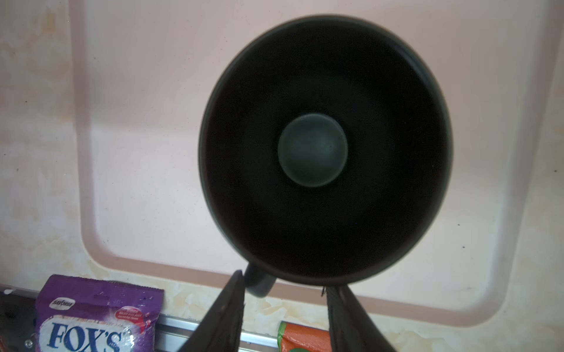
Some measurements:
State whether the black ceramic mug appears left or right of the gripper. right
If the gripper moves 20 cm in the direction it points, is it still short of the black ceramic mug, or not? nope
